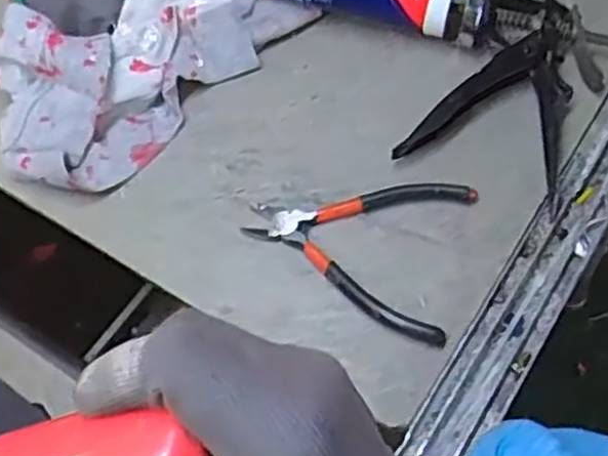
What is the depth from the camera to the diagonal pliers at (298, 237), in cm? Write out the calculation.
Opposite edges: (242, 231), (477, 194)
Actual size parallel to the image plane: about 15.5 cm
Apparent size = sqrt((477 - 242)^2 + (231 - 194)^2) = 238 px
Focal length: about 760 px
Distance from the camera = focal length * actual size / apparent size = 760 * 15.5 / 238 = 49.5 cm
